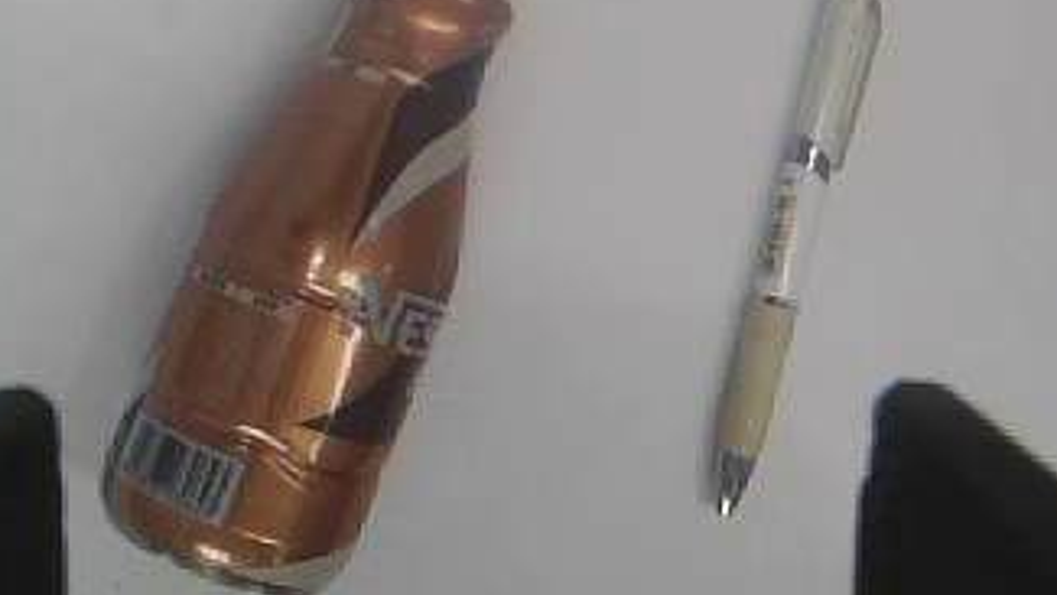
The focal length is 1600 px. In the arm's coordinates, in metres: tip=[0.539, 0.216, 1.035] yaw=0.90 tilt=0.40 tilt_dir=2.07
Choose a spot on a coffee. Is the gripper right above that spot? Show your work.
Coffee: at (330, 297)
Going straight down, the gripper lands at: (279, 233)
Gap right in the image ≈ 0.010 m
Gap up in the image ≈ -0.013 m
Image right, in the arm's axes = (cos(yaw), sin(yaw)) = (cos(0.90), sin(0.90)) = (0.622, 0.783)
Image up, in the arm's axes = (-sin(yaw), cos(yaw)) = (-0.783, 0.622)
Move = gap right × image right + gap up × image up = 0.010 × (0.622, 0.783) + (-0.013) × (-0.783, 0.622) = (0.016, 0.000) m
Goal = tip + move = (0.539, 0.216) + (0.016, 0.000) = (0.555, 0.216) m
Length of the move = √(0.016² + 0.000²) = 0.016 m
Lined up (within 0.02 m)? 0.016 < 0.02, so yes
